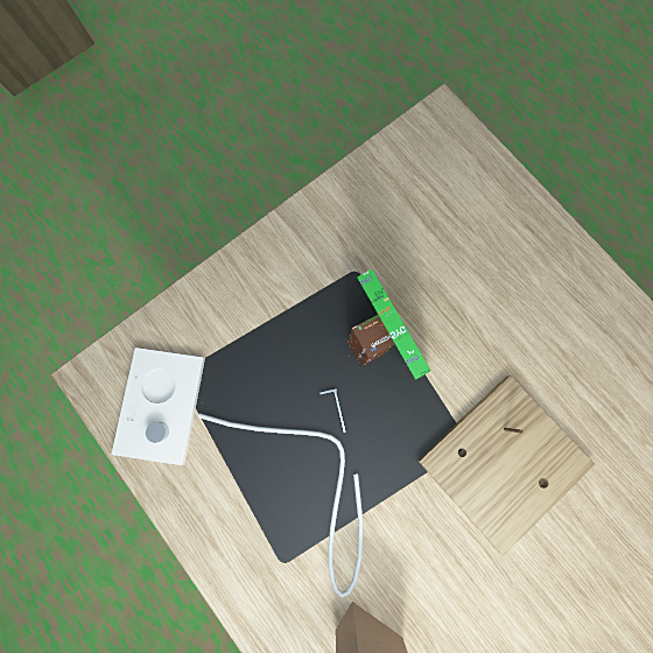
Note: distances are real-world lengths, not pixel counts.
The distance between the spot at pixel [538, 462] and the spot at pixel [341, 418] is 28cm.
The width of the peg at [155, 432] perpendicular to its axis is 3cm.
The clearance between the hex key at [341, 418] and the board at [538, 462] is 11cm.
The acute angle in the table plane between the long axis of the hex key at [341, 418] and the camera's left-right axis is 77°.
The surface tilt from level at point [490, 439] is 0°.
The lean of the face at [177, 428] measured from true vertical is 90°.
